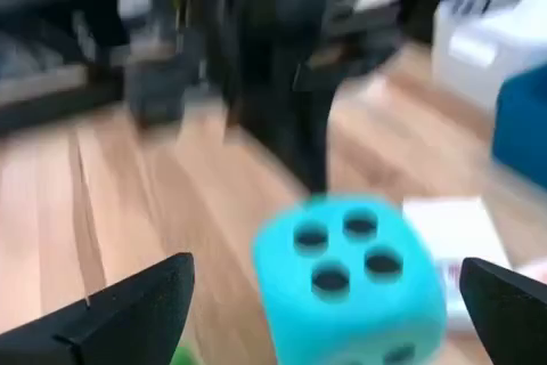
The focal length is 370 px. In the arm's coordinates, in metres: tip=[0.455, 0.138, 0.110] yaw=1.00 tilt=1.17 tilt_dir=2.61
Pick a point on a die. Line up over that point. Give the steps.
Die: pixel (351, 285)
Where the gripper would land: (332, 347)
Gap right in the image ≈ 0.010 m
Gap up in the image ≈ 0.023 m
Image right, in the arm's axes = (cos(yaw), sin(yaw)) = (cos(1.00), sin(1.00)) = (0.540, 0.841)
Image up, in the arm's axes = (-sin(yaw), cos(yaw)) = (-0.841, 0.540)
Move = gap right × image right + gap up × image up = 0.010 × (0.540, 0.841) + 0.023 × (-0.841, 0.540) = (-0.014, 0.021) m
Goal = tip + move = (0.455, 0.138) + (-0.014, 0.021) = (0.441, 0.159) m
Length of the move = √((-0.014)² + 0.021²) = 0.025 m
Lined up before the move (within 0.02 m)? 0.025 ≥ 0.02, so no
